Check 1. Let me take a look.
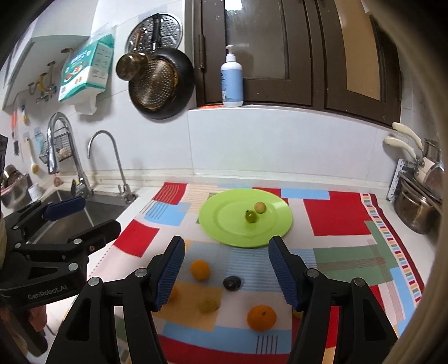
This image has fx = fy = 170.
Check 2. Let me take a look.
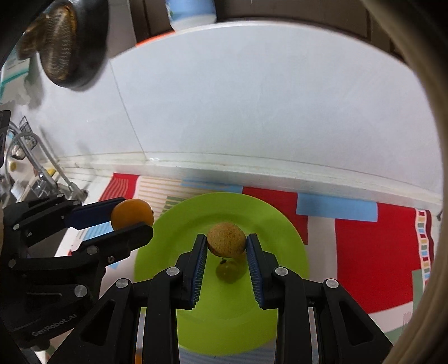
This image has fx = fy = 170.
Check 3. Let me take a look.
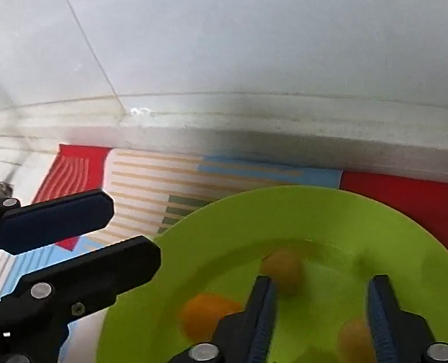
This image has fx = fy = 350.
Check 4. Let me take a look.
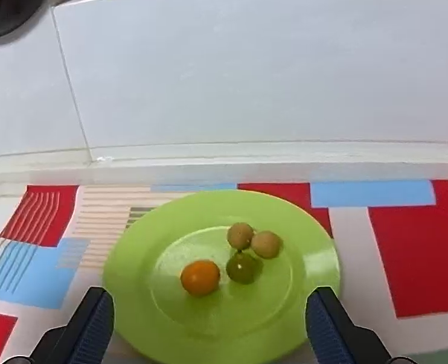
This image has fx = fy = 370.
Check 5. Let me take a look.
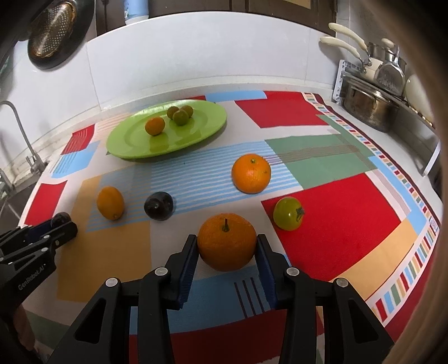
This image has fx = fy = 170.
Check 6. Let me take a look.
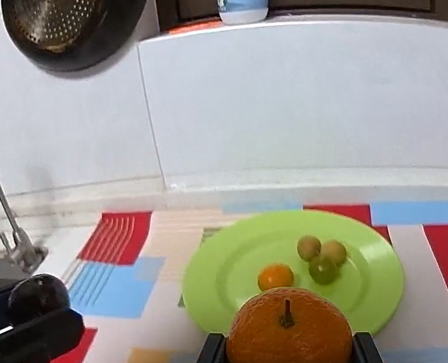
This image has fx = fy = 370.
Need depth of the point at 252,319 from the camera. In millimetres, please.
103

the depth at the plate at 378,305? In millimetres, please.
290

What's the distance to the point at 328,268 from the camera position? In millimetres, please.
337

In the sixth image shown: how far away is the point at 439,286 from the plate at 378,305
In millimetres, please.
84

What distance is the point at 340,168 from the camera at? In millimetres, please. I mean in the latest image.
455

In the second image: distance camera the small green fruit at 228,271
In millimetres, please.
187

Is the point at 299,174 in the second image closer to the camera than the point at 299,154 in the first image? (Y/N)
Y.

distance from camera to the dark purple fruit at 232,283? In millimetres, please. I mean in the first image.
241

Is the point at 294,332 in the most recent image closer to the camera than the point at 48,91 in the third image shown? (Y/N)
Y.

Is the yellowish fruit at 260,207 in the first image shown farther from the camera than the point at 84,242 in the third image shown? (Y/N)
Y.

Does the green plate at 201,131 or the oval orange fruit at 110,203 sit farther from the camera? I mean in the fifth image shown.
green plate

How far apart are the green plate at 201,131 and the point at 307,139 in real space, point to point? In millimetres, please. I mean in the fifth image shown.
176

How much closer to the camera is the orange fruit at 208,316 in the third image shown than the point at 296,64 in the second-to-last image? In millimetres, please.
184

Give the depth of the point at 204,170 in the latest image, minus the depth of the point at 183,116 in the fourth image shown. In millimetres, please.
72

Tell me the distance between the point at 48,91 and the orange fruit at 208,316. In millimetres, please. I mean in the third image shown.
283

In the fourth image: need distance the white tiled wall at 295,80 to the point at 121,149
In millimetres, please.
226

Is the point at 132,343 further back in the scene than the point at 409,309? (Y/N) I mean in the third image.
Y.

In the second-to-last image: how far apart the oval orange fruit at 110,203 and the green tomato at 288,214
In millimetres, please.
168

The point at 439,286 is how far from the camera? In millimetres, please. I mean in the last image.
312

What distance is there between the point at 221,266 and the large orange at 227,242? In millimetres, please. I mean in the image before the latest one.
18

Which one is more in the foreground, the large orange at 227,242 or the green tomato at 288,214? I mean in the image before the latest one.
large orange

